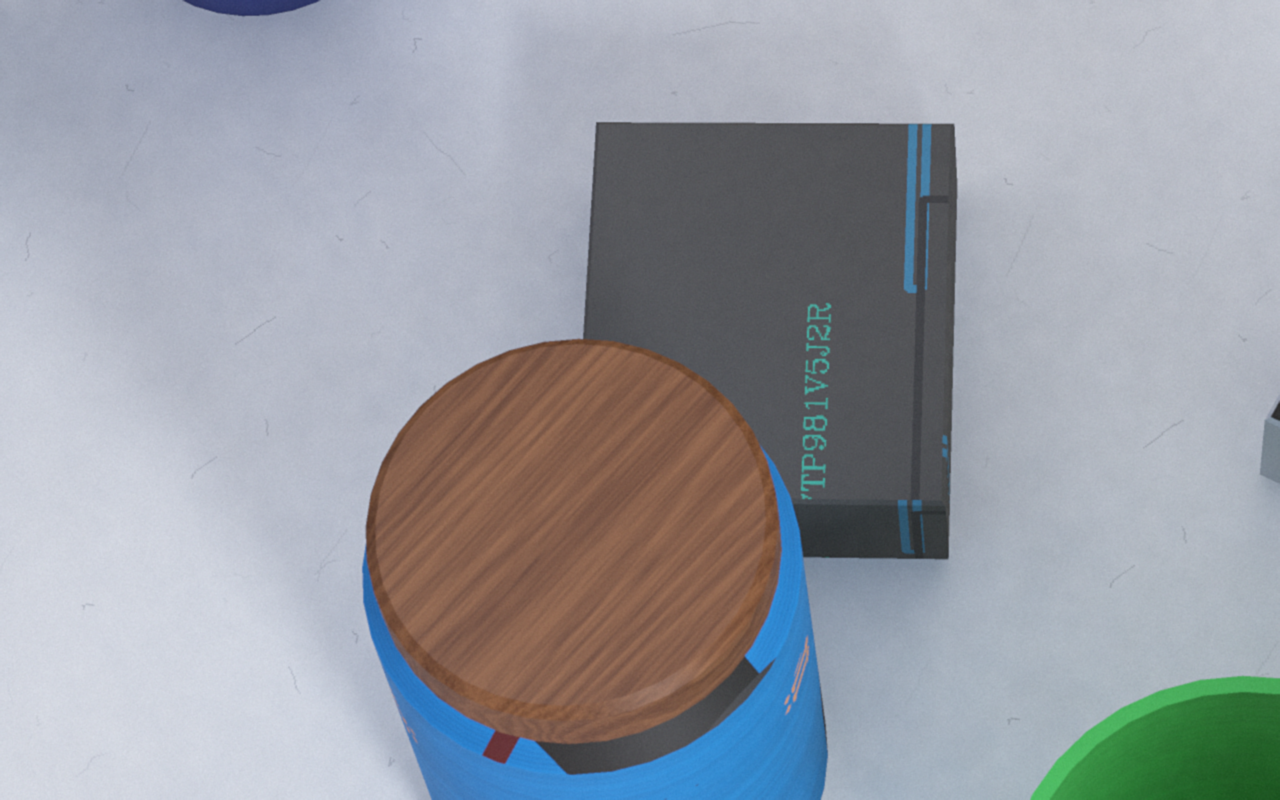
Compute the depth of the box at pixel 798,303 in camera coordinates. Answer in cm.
About 90.8 centimetres
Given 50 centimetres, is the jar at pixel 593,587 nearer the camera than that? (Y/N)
N
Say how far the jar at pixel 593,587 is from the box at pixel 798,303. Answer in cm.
About 13.8 centimetres
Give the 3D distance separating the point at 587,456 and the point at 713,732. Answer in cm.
About 5.2 centimetres
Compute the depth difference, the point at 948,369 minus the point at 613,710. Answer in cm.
About 12.3 centimetres
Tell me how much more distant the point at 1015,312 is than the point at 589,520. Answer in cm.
About 14.4 centimetres
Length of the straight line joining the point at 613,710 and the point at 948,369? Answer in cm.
About 15.0 centimetres
